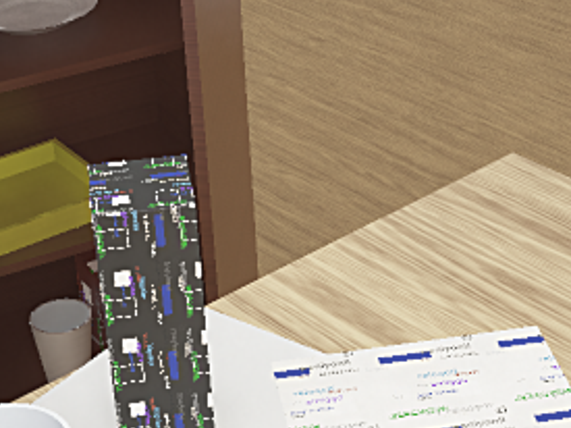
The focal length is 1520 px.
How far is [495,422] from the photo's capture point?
1079 millimetres

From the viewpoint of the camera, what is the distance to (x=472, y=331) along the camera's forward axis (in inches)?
46.38

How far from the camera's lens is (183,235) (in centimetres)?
98.5

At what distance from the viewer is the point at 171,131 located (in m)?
2.294

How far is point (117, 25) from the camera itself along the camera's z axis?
2.005 meters

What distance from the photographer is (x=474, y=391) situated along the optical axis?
1111 millimetres
